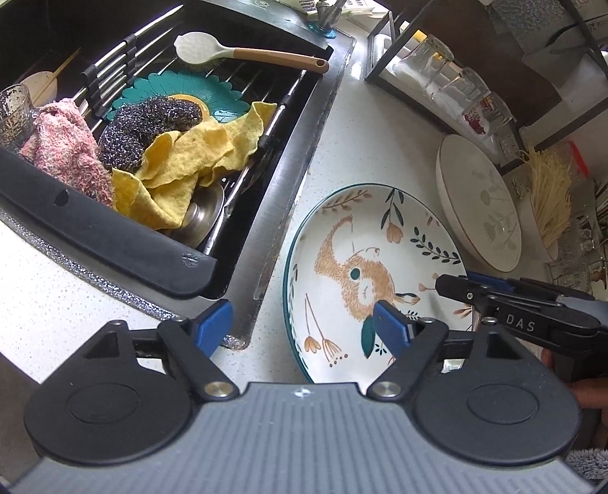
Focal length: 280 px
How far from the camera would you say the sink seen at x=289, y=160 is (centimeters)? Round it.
23
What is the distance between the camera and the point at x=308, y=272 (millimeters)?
193
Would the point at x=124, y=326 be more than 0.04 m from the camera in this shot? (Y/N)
Y.
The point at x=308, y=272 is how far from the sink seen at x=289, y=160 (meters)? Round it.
0.10
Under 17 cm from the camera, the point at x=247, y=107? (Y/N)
N.
